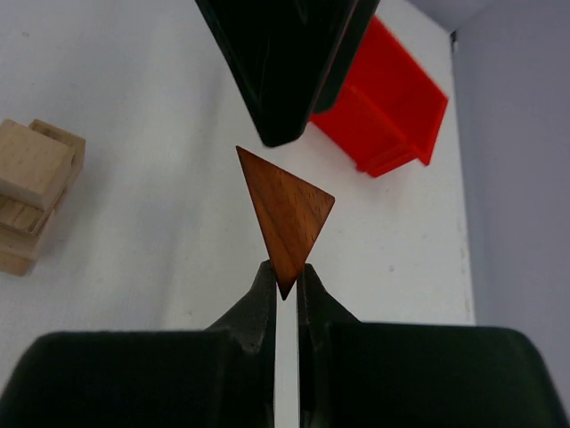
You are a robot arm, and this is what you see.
The picture puts the brown wedge at (287, 211) at a depth of 12.9 centimeters.
The spot at pixel (167, 353) and the brown wedge at (287, 211) sit about 9.8 centimeters from each other.
In this image, the depth of the spot at pixel (333, 98) is roughly 19.7 centimeters.
From the lens, the spot at pixel (137, 74) is about 30.4 centimeters away.
For the spot at pixel (345, 243) versus the spot at pixel (142, 193), the deeper object is the spot at pixel (345, 243).
